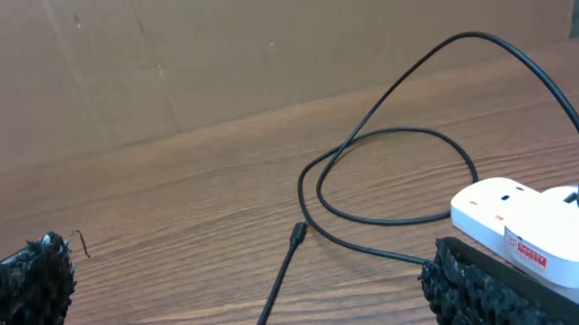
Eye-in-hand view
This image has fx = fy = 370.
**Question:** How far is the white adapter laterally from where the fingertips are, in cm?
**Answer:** Right: 18.4 centimeters

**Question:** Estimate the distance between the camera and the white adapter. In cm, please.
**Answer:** About 22.2 centimeters

